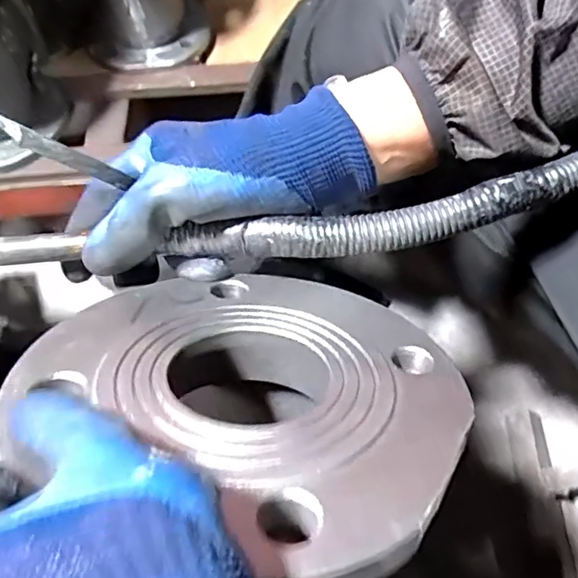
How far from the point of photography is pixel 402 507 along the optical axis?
182mm

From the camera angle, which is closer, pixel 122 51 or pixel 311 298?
pixel 311 298

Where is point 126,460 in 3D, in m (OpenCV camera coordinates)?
(-0.040, 0.042, 0.149)

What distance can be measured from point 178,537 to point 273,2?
888mm

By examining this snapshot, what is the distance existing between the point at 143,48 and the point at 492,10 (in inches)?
25.20

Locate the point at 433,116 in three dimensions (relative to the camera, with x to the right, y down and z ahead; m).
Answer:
(0.074, -0.088, 0.282)

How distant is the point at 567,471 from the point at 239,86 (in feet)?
2.10

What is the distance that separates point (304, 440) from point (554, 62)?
0.714 feet

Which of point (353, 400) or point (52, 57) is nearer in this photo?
point (353, 400)

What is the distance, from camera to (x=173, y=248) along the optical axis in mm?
303

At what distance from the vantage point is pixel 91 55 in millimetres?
801

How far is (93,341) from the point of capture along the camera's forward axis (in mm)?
253

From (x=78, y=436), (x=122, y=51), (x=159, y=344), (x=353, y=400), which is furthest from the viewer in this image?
(x=122, y=51)

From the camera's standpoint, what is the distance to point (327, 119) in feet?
0.90

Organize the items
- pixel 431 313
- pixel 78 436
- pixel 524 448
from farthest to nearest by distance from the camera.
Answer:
1. pixel 431 313
2. pixel 524 448
3. pixel 78 436

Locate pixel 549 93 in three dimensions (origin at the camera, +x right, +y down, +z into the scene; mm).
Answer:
(135, -101, 280)

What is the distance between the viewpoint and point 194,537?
0.451 ft

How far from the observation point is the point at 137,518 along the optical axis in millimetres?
136

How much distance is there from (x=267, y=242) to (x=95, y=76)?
63.7cm

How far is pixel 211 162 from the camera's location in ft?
0.89

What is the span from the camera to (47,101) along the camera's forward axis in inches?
31.27

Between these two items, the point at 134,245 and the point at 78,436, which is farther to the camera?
the point at 134,245

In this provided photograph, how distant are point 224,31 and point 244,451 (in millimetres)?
791
